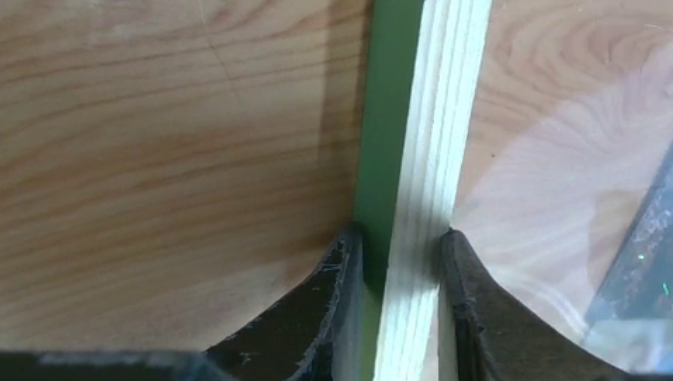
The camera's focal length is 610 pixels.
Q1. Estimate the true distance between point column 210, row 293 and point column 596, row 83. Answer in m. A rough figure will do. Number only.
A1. 0.16

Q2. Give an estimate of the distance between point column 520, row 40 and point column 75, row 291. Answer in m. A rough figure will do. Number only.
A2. 0.13

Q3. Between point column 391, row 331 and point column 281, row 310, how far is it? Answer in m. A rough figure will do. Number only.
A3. 0.06

